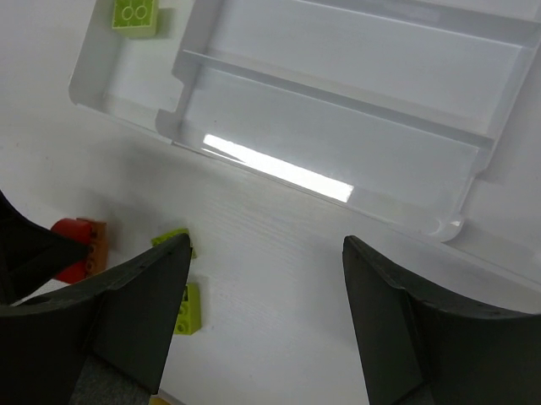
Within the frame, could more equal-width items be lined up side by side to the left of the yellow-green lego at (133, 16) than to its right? no
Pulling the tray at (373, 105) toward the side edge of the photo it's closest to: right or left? right
